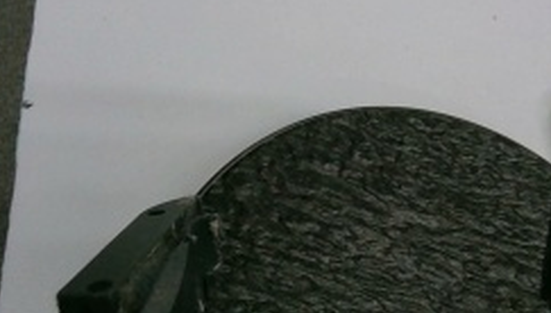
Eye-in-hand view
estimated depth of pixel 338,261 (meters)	0.189
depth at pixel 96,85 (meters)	0.217
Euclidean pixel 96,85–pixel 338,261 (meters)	0.124
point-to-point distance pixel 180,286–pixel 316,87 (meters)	0.176
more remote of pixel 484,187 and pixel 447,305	pixel 484,187
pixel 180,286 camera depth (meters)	0.085
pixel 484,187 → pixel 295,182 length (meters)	0.094
